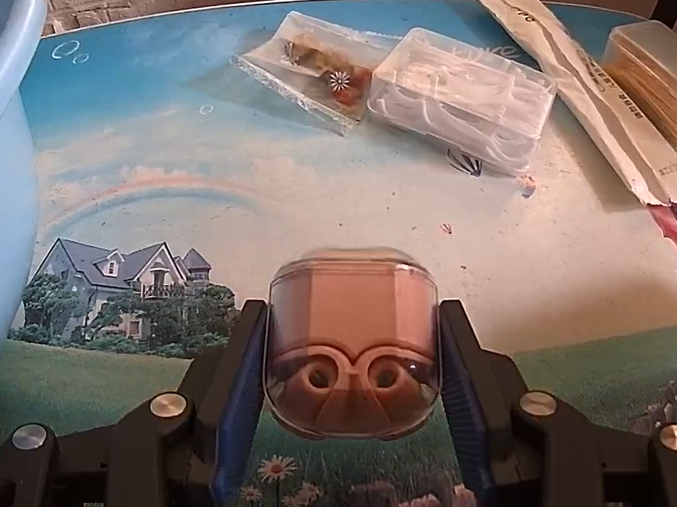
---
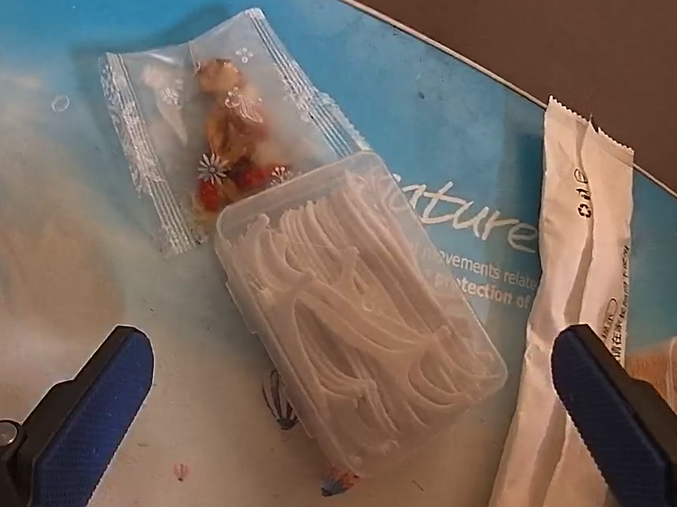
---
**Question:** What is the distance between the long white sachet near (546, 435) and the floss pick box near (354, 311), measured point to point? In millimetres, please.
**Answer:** It comes to 77 mm.

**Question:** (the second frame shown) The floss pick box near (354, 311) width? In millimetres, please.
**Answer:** I'd say 54 mm.

